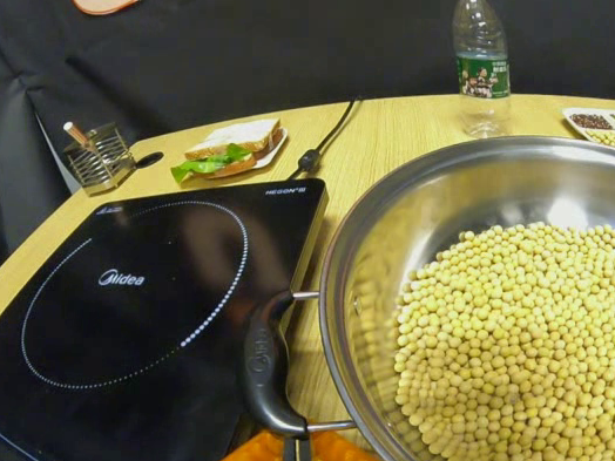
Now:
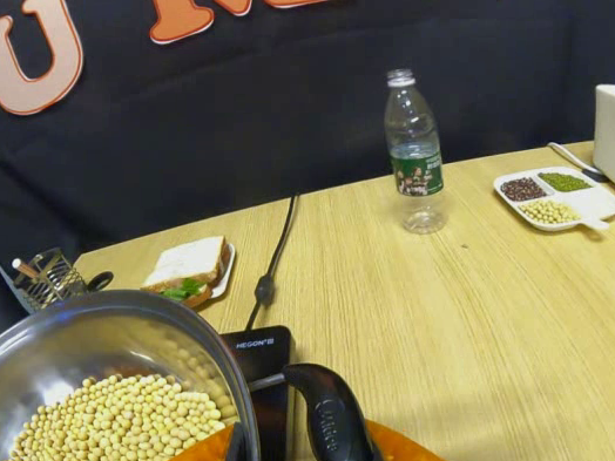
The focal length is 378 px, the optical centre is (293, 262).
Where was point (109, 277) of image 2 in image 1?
[159, 156]
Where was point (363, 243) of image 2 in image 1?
[419, 140]
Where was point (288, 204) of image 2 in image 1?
[347, 105]
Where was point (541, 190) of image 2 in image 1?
[611, 126]
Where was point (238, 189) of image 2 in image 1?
[299, 91]
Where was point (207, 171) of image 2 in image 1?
[274, 74]
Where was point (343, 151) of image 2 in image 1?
[409, 73]
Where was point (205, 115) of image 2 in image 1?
[279, 20]
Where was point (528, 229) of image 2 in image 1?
hidden
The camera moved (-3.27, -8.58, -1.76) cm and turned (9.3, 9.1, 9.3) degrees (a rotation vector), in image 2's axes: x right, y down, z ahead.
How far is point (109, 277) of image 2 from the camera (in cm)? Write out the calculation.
Same point in image 1: (159, 156)
Lens distortion: too large to triangulate
Depth by eye ~ 58.7 cm
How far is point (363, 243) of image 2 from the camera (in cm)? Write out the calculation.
Same point in image 1: (419, 140)
Lens distortion: too large to triangulate
Depth by eye ~ 48.4 cm
